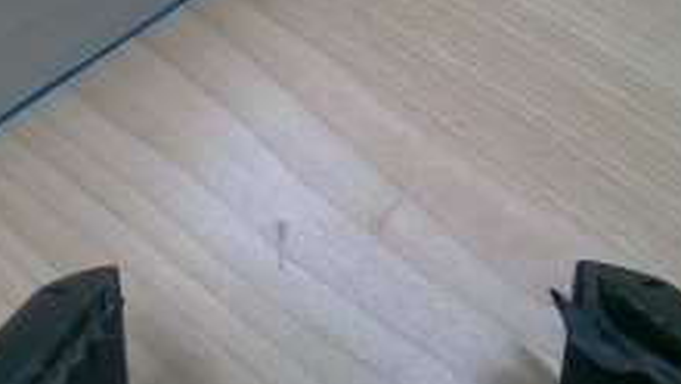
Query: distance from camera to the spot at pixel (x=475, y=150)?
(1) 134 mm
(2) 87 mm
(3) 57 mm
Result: (1) 134 mm
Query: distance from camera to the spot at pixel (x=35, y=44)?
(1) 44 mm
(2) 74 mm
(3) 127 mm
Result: (3) 127 mm
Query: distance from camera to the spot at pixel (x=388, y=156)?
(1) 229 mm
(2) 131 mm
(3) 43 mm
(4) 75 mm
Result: (2) 131 mm
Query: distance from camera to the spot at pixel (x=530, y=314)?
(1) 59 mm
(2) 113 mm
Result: (2) 113 mm
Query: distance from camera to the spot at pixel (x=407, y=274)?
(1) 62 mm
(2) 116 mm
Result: (2) 116 mm
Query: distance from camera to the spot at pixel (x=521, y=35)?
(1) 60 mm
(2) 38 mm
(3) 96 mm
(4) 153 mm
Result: (4) 153 mm
